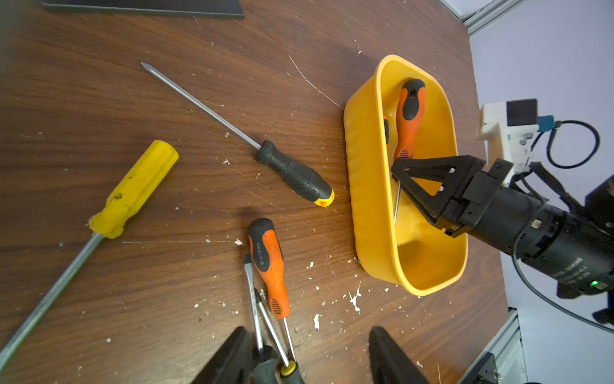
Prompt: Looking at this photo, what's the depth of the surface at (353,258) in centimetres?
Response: 26.2

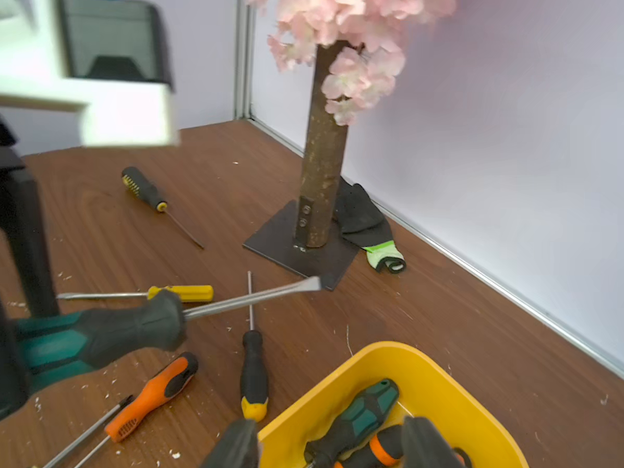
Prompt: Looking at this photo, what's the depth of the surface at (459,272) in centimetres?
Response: 55.4

